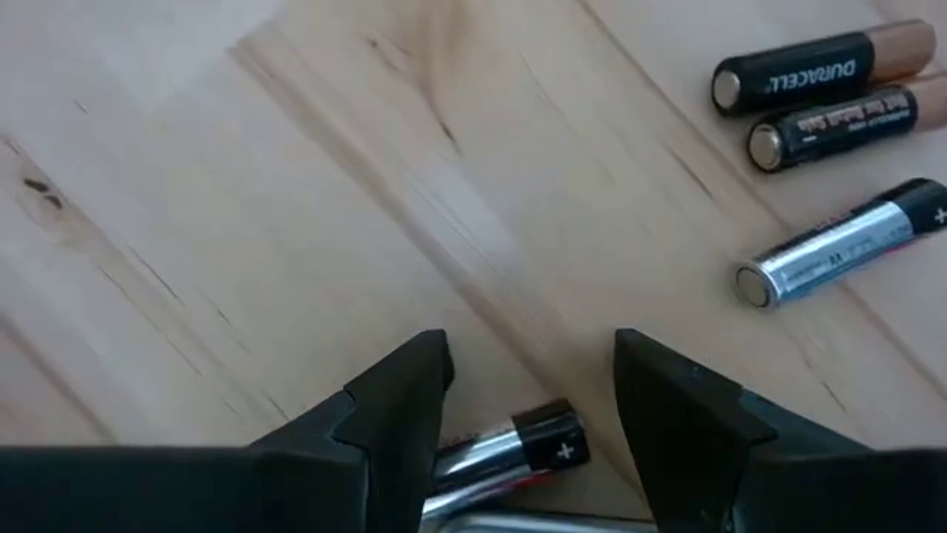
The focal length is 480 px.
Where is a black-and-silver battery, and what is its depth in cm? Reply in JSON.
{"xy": [906, 213], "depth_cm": 10.4}
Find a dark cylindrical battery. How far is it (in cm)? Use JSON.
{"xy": [774, 79], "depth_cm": 10.6}
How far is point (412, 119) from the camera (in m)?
0.111
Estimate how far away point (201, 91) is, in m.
0.110
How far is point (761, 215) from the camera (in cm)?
11.2
